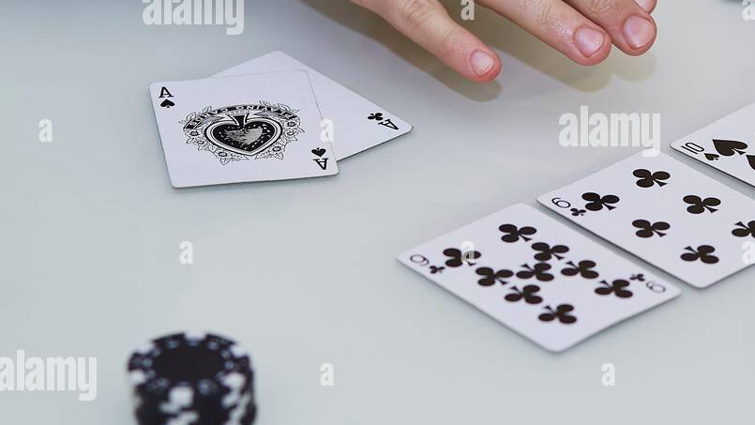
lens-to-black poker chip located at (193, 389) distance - 0.681m
